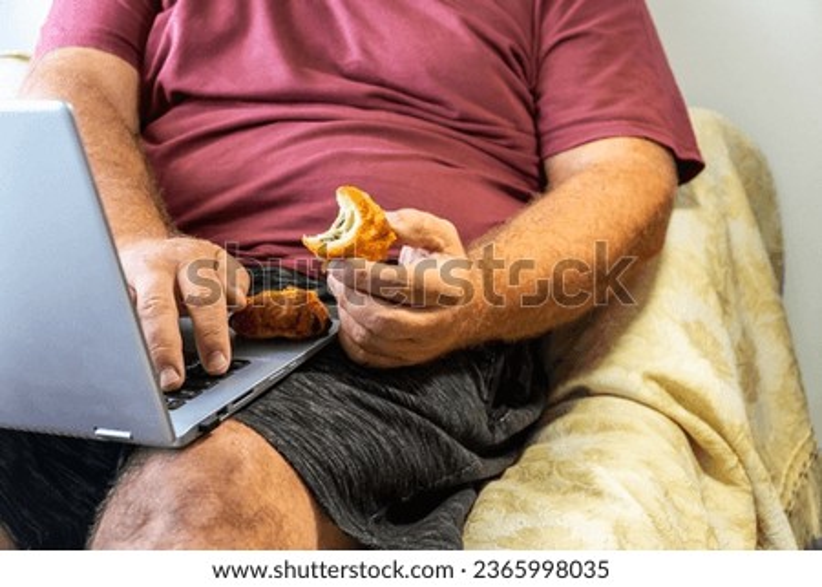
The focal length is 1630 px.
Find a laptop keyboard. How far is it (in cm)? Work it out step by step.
Position in the image: (200, 383)
Opposite edges: (167, 401), (243, 359)
Apparent span = sqrt((243 - 167)**2 + (401 - 359)**2) = 87 px
Real span ~ 7.5 cm
Depth = focal length * real span / apparent span = 1630 * 7.5 / 87 = 140.5 cm
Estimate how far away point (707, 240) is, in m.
1.892
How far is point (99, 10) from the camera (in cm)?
186.6
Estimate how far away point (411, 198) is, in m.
1.678
